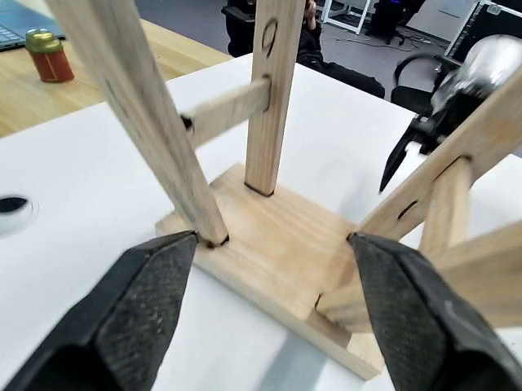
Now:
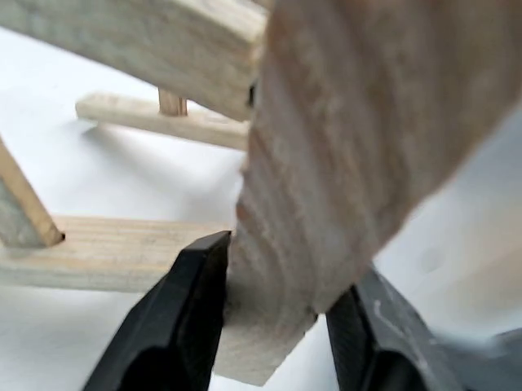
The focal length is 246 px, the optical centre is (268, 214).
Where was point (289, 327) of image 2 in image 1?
moved
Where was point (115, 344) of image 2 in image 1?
on the gripper
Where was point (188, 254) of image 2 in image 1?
on the gripper
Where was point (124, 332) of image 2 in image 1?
on the gripper
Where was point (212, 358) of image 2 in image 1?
on the gripper
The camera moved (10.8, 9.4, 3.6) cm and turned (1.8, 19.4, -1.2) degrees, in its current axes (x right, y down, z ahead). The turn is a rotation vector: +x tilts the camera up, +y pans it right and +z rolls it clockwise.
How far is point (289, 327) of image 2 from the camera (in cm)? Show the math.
Same point in image 1: it moved, so can't triangulate
Depth ≈ 7.3 cm
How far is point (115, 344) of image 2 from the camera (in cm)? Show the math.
Same point in image 1: it moves with the camera, so can't triangulate
Depth ≈ 5.7 cm
